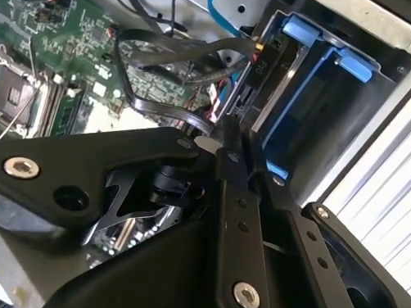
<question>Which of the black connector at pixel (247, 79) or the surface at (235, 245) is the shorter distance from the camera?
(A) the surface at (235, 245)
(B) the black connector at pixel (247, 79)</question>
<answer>(A) the surface at (235, 245)</answer>
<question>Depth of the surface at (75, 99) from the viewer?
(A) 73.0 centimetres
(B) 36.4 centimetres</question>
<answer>(B) 36.4 centimetres</answer>
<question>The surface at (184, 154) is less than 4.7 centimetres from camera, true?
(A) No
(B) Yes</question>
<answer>(A) No</answer>
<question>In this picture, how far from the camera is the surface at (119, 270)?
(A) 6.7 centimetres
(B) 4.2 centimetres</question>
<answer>(A) 6.7 centimetres</answer>
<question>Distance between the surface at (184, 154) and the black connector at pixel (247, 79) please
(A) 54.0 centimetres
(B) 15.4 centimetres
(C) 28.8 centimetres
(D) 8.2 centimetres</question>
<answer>(D) 8.2 centimetres</answer>
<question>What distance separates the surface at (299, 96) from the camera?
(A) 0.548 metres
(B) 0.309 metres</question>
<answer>(B) 0.309 metres</answer>
